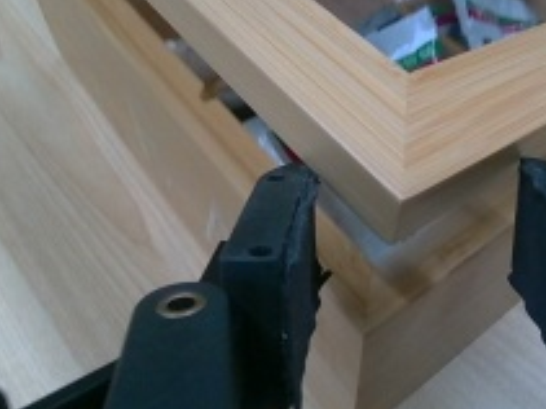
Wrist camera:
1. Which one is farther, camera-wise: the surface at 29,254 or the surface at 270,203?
surface at 29,254
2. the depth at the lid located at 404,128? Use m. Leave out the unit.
0.092
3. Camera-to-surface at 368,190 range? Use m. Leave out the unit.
0.089
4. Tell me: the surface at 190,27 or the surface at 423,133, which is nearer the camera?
surface at 423,133
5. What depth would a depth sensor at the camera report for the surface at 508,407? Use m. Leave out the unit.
0.171
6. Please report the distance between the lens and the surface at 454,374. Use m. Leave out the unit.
0.179
